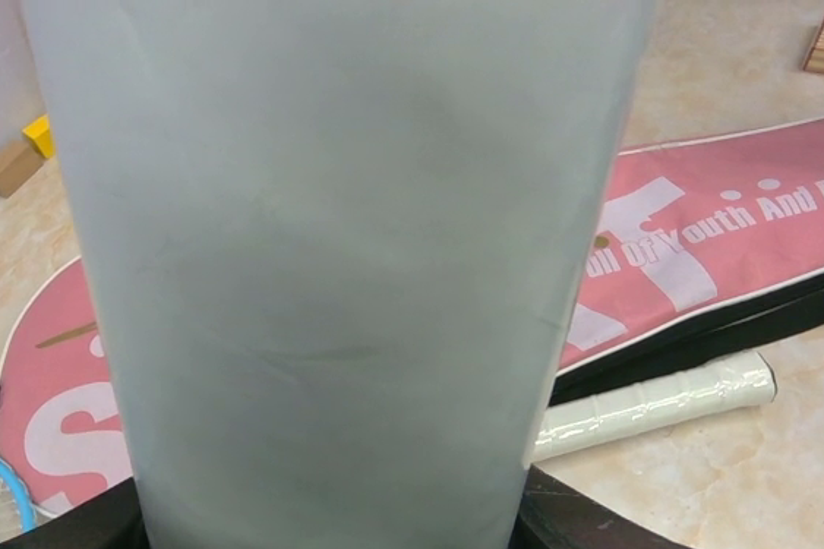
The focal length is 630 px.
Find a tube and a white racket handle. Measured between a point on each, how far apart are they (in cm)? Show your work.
Tube: pixel (337, 154), depth ≈ 5.4 cm
White racket handle: pixel (729, 384), depth ≈ 33.7 cm
Offset in the image plane ≈ 21.2 cm
Depth offset = 33.7 - 5.4 = 28.3 cm
Straight-line distance = √(offset in the image plane² + depth offset²) = √(21.2² + 28.3²) = 35.4 cm
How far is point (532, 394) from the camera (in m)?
0.08
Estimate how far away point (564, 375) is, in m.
0.36
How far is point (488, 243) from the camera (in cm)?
6.1
